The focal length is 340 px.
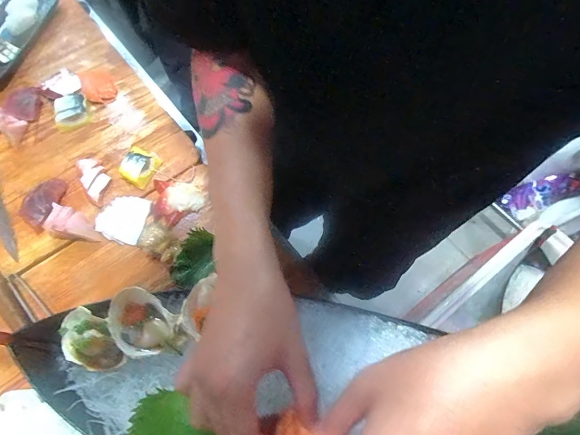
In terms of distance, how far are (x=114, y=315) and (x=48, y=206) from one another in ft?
0.73

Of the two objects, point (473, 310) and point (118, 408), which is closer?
point (118, 408)

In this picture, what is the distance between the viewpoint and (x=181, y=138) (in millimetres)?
491

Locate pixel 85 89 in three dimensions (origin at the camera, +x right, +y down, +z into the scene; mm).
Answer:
(-323, -201, 499)

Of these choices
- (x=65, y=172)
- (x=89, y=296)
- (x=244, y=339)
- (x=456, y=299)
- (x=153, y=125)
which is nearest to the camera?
(x=244, y=339)

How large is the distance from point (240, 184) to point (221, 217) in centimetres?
3.3

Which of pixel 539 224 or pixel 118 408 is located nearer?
pixel 118 408

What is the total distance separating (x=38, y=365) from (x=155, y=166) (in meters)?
0.28

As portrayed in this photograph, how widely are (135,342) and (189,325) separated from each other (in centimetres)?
5.2

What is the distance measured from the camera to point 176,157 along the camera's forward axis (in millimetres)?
479

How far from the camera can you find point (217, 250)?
26.7cm

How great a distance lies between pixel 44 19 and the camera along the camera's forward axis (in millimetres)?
552

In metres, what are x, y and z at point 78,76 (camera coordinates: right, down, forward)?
(-0.346, -0.230, 0.516)

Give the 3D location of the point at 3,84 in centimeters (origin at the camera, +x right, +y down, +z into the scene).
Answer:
(-45.3, -21.0, 48.7)

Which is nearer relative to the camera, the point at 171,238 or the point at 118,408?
the point at 118,408

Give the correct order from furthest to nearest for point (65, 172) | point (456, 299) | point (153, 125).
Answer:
point (456, 299) → point (153, 125) → point (65, 172)

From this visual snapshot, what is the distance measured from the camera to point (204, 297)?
0.33m

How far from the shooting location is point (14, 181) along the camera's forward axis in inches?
17.16

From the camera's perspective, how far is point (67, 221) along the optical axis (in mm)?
403

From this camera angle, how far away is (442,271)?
133.4cm

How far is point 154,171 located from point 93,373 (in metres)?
0.27

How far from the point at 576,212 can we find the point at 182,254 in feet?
4.37

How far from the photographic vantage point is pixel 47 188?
0.43 m
